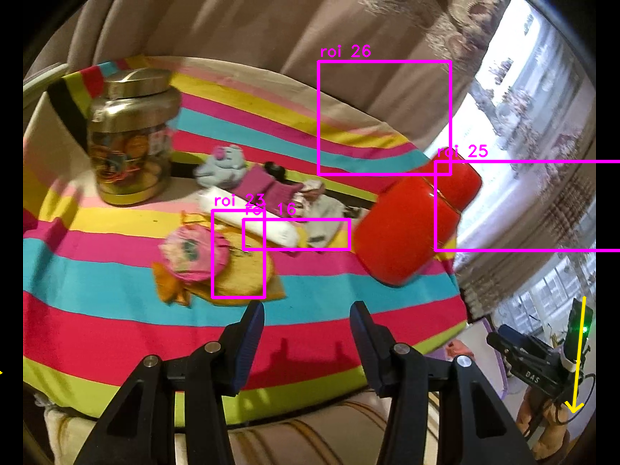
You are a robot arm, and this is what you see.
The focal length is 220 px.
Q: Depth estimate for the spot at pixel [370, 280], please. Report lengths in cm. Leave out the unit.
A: 34.0
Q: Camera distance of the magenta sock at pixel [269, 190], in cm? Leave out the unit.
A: 33.6
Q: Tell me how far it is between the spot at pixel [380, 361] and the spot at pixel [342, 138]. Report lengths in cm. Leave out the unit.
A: 64.0
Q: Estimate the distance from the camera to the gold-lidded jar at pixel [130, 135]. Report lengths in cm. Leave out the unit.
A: 16.3
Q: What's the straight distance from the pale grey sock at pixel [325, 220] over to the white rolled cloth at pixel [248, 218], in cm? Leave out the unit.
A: 13.7
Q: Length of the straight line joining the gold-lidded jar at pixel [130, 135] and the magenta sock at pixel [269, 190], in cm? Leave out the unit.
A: 22.3
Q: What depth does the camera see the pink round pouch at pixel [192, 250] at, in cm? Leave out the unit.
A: 19.3
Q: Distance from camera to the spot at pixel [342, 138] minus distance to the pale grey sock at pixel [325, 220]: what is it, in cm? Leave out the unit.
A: 23.7
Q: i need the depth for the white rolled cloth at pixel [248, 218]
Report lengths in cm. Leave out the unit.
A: 26.6
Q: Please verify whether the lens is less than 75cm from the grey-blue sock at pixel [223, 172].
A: yep
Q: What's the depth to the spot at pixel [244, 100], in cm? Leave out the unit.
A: 43.9
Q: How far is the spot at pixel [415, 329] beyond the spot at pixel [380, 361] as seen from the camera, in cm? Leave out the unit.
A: 24.4
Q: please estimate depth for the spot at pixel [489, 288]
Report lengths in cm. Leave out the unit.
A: 134.3
